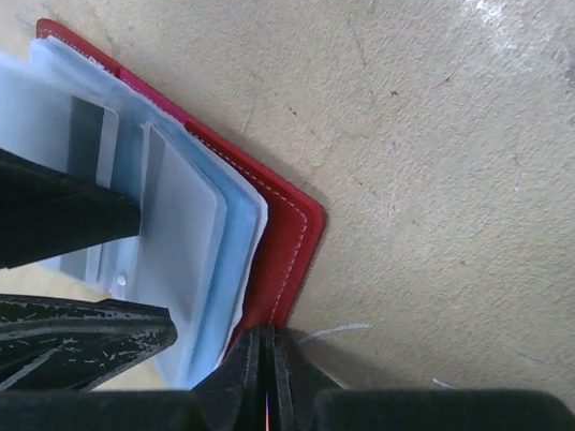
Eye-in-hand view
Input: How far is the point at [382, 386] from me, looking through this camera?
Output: 13.4 centimeters
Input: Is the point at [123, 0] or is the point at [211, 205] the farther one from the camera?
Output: The point at [123, 0]
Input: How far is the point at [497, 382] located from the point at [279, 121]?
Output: 8.8 centimeters
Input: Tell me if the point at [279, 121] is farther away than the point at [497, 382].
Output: Yes
